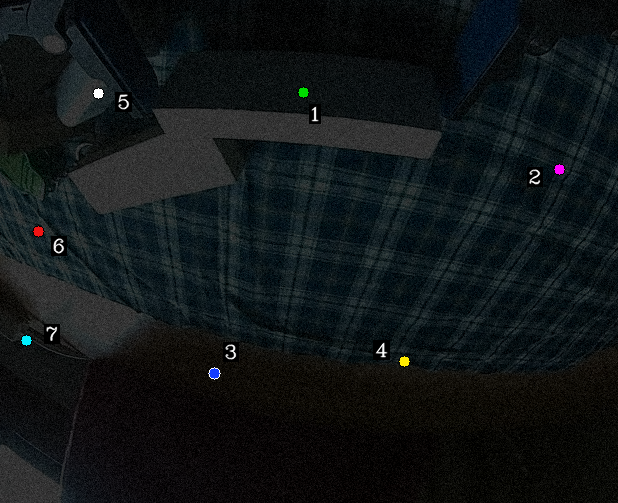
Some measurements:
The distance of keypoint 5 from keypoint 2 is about 19.3 cm.
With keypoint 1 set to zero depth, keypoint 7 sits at 40.7 cm.
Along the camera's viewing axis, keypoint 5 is 9.2 cm out.
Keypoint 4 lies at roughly 22.0 cm from the camera.
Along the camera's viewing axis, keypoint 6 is 19.5 cm out.
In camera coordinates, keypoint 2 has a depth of 11.4 cm.
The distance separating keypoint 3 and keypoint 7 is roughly 55.9 cm.
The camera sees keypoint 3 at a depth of 28.7 cm.
